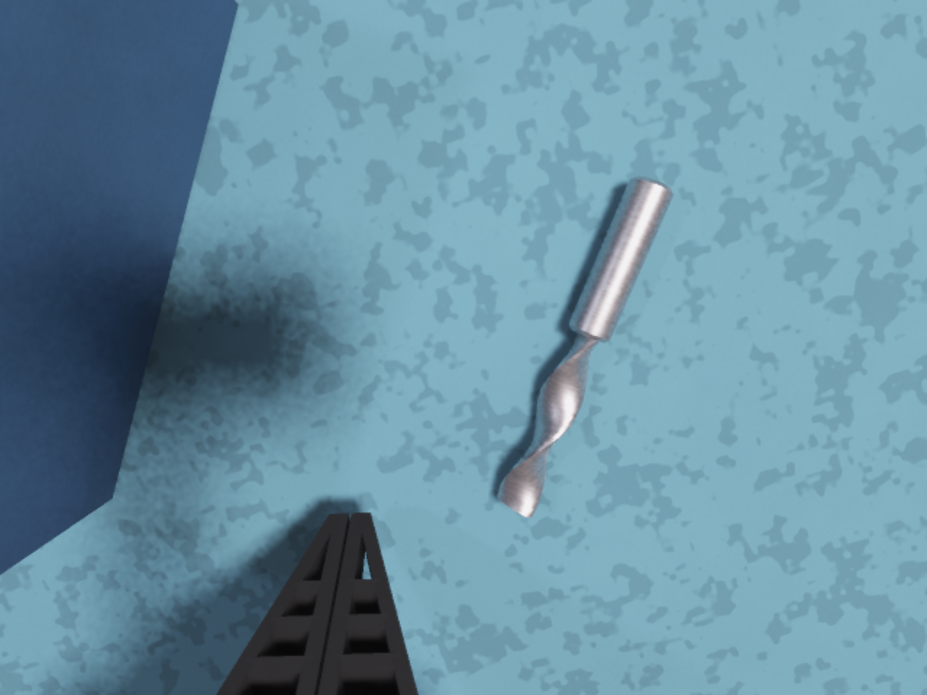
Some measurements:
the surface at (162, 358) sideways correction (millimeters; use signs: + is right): -45
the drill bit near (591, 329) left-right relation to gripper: right
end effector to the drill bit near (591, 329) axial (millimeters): 19
